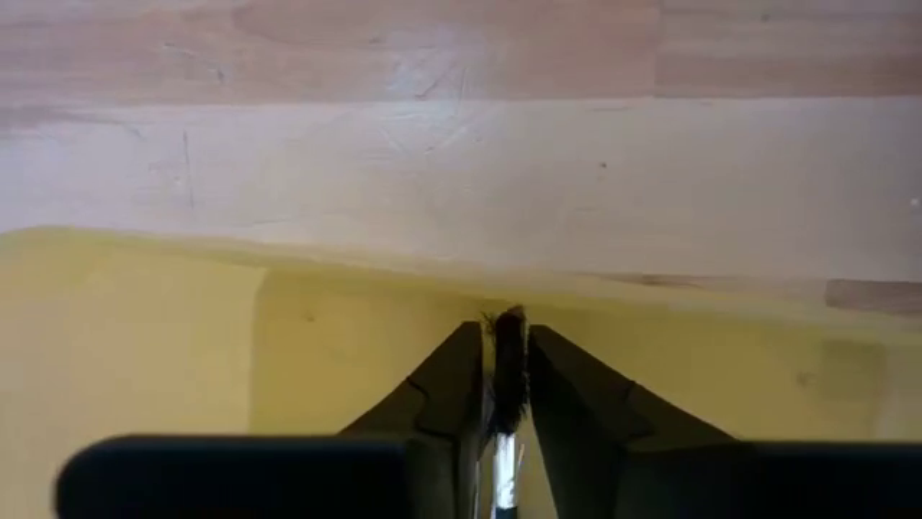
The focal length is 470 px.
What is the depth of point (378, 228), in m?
0.128
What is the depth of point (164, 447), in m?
0.035
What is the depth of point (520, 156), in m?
0.121
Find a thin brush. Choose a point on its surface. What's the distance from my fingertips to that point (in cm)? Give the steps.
Where the fingertips would meet: at (507, 343), depth ≈ 10.9 cm
Thin brush: at (507, 330), depth ≈ 11.0 cm
Ahead = object depth - fingertip depth = 11.0 - 10.9 = 0.1 cm
Right of the fingertips ≈ 0.0 cm
Down from the fingertips ≈ -0.3 cm
Distance = √(ahead² + right² + down²) = √(0.1² + 0.0² + (-0.3)²) = 0.3 cm
